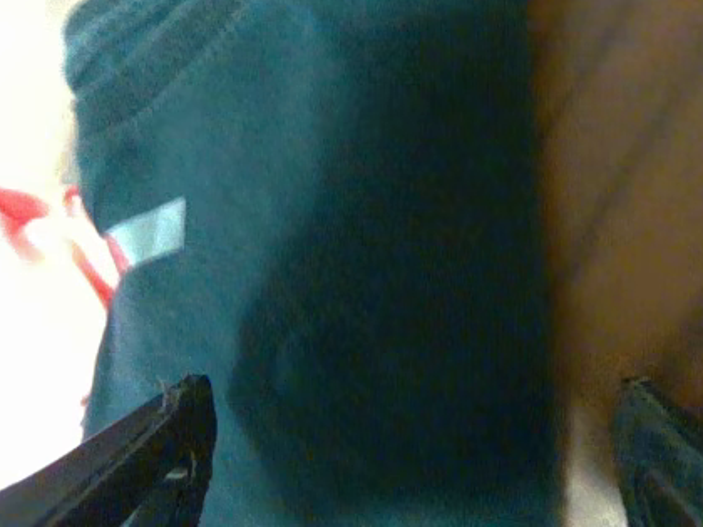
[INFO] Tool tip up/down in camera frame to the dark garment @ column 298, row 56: up
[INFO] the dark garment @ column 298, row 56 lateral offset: 2.9 cm to the left
